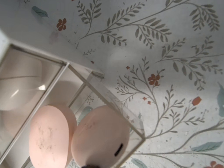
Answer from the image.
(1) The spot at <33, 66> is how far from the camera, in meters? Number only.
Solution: 0.075
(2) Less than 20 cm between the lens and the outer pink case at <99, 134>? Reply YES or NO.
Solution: YES
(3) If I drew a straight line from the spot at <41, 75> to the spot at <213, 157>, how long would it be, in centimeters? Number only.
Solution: 18.7
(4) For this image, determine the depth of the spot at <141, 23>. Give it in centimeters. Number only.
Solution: 18.6
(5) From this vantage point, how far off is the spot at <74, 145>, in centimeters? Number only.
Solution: 10.8
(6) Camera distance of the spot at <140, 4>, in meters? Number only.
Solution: 0.187
